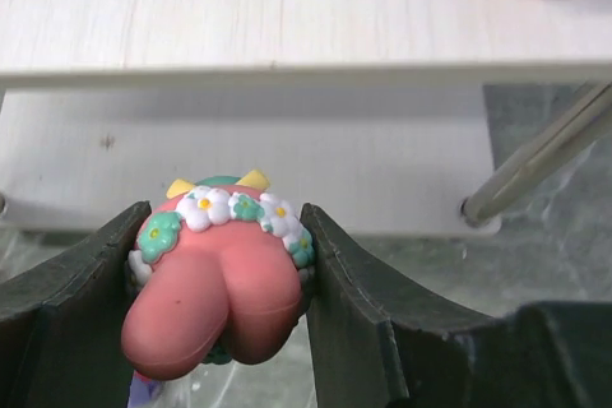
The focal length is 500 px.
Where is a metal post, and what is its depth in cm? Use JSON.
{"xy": [599, 106], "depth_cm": 23.8}
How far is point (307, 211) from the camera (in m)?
0.136
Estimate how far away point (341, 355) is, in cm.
8.0
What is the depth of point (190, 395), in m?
0.476
